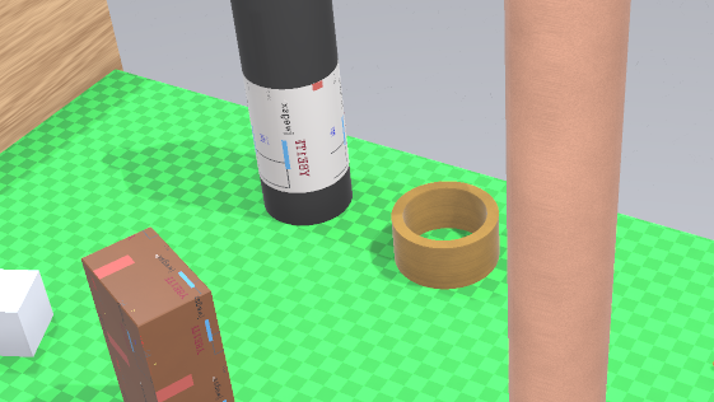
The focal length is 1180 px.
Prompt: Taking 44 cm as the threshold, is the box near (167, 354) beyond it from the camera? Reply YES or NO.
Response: YES

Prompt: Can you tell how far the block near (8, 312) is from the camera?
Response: Close to 99.4 cm.

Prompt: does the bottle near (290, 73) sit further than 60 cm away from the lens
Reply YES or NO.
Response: YES

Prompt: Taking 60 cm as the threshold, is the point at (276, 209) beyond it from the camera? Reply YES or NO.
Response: YES

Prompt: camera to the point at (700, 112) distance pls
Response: Roughly 246.0 cm.

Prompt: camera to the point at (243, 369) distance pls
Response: Looks like 99.2 cm.

